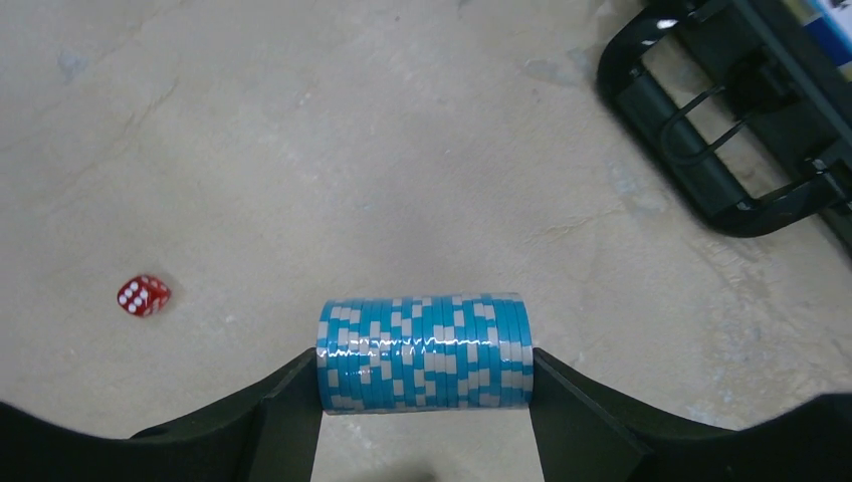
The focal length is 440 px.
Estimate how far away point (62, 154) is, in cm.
25.1
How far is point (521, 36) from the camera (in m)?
0.259
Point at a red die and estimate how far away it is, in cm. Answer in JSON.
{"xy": [143, 293], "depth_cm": 23.4}
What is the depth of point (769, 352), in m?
0.259
